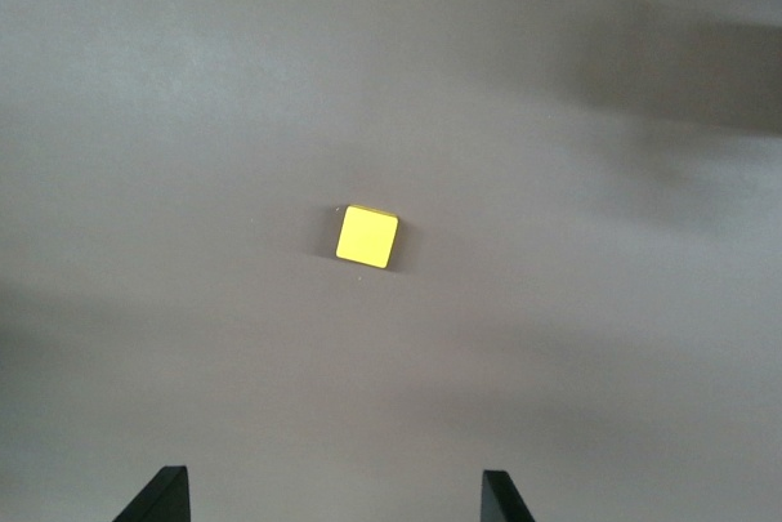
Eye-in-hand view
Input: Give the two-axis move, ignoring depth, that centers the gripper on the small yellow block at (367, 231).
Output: right: 0.9 centimeters / up: 8.9 centimeters
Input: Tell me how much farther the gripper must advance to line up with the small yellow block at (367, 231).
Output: 32.4 centimeters
